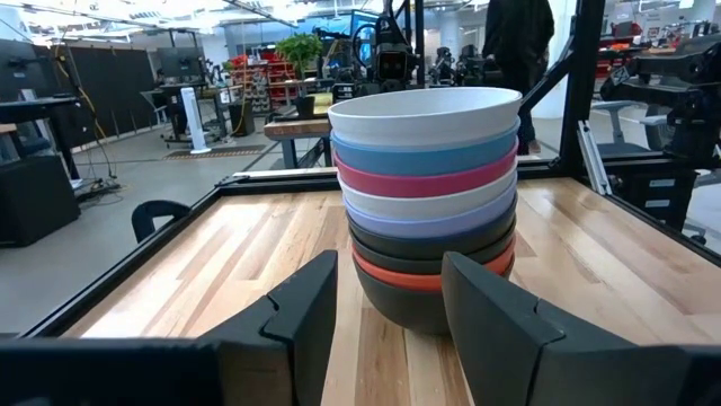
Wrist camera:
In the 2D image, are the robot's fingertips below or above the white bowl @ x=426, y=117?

below

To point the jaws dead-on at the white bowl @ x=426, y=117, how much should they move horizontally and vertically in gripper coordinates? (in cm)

2.9 to the right, then 2.9 up

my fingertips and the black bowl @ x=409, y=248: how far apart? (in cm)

16.6

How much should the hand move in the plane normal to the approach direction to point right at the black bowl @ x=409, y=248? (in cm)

2.4 to the right, then 6.7 down

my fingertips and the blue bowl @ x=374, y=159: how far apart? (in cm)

15.1

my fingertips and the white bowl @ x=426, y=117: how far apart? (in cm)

14.6

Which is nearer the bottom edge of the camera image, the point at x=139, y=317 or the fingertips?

the point at x=139, y=317

